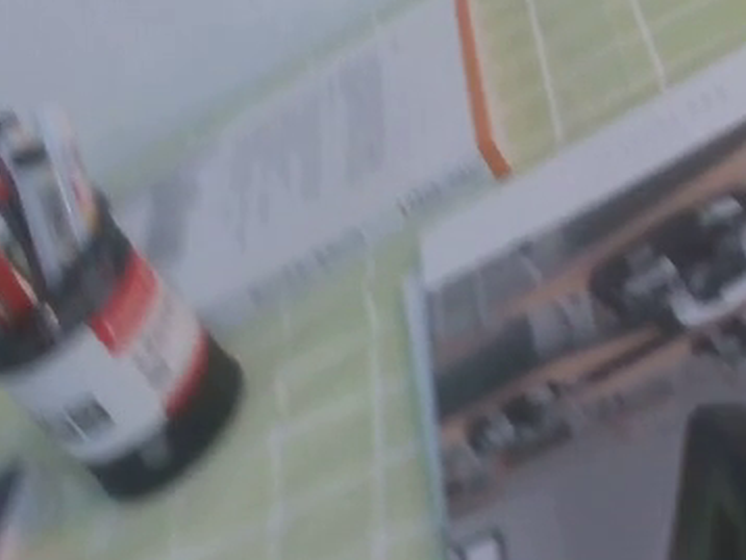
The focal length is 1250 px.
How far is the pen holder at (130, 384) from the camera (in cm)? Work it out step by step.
True span ≈ 8.0 cm
Edge pixels: (44, 429), (178, 295)
Span in the image = √((178 - 44)² + (429 - 295)²) = 190 px
Distance from the camera = focal length × true span / span in the image = 1250 × 8.0 / 190 = 52.6 cm
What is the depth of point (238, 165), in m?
0.702
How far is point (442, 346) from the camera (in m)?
0.464
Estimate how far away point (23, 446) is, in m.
0.651
